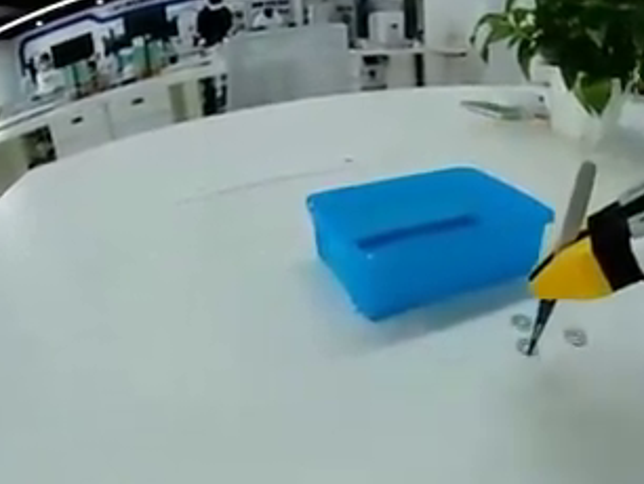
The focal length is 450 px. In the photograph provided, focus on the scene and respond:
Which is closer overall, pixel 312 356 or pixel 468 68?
pixel 312 356

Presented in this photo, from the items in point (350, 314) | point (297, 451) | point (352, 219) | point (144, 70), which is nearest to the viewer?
point (297, 451)

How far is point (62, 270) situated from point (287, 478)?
369 mm

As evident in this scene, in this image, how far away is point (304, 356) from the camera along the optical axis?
0.277 m

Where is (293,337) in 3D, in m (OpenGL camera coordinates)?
(-0.020, -0.064, -0.295)

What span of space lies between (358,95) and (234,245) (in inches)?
30.52

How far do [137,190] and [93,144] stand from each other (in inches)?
81.73

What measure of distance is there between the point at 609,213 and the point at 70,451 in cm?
34.1

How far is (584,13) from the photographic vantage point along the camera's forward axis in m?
0.567

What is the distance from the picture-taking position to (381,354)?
0.893ft

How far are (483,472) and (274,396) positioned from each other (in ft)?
0.414

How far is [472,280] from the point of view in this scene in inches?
12.26

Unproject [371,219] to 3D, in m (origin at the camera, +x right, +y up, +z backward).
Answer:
(0.043, 0.020, -0.389)

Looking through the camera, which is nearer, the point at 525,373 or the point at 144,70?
the point at 525,373

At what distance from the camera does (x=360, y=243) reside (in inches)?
15.25

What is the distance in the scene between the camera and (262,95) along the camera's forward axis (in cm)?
159.5

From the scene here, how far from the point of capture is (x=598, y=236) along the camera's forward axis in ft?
0.620

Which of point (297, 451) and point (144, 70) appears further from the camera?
point (144, 70)

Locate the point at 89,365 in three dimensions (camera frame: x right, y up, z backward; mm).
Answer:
(-175, -85, -290)

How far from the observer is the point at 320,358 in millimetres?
274

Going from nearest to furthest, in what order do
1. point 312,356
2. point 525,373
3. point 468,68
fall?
point 525,373
point 312,356
point 468,68

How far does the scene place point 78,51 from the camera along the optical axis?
12.930 feet

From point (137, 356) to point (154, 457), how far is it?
0.312 ft
